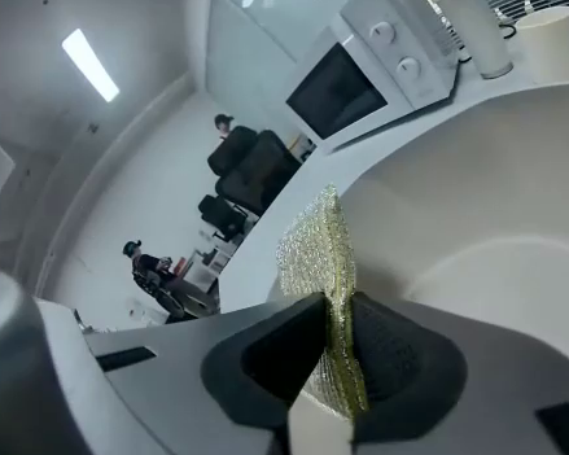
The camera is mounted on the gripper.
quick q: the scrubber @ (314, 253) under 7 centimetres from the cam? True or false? false
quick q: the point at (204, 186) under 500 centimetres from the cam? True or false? true
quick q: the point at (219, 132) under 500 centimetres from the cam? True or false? true
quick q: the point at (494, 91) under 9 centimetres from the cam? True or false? false
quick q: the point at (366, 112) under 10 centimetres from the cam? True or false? false
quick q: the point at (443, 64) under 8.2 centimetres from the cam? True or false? false
